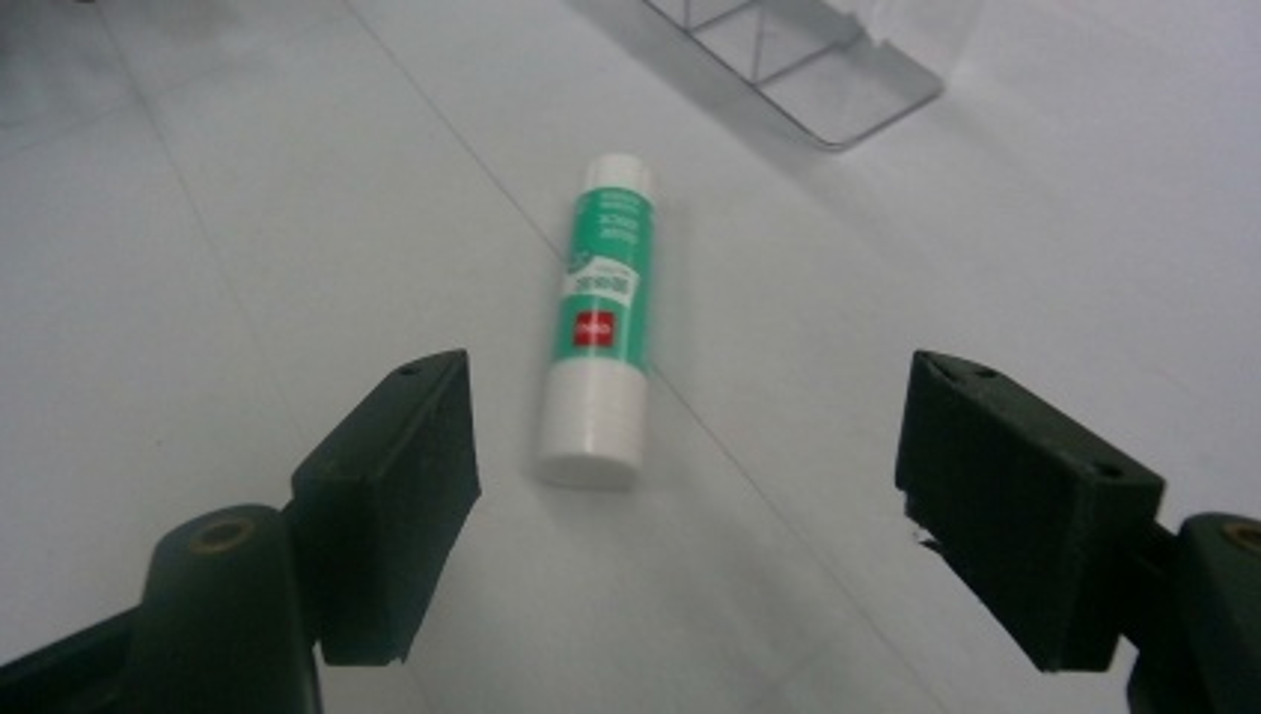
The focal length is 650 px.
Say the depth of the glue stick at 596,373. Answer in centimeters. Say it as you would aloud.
Sixteen centimetres

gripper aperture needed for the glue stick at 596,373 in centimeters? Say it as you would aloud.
Two centimetres

